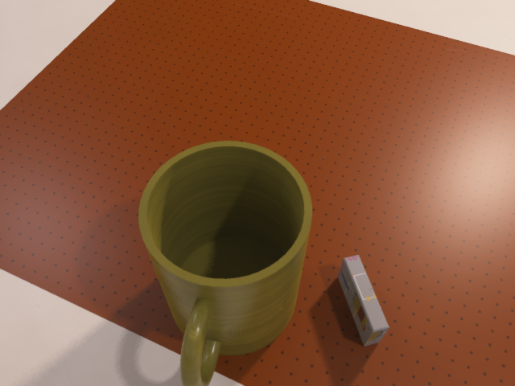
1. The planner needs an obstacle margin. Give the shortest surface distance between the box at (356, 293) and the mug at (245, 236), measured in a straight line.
3.0 centimetres
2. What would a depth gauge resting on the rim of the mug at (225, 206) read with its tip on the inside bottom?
10.2 centimetres
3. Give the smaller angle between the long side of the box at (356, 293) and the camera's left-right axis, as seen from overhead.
76°
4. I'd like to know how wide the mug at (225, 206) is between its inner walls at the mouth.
8.0 centimetres
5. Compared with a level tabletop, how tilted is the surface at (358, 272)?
0°
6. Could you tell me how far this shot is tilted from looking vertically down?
35°
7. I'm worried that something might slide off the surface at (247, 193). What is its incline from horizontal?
90°
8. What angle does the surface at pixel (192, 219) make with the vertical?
0°
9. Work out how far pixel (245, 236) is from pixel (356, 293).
8.9 centimetres
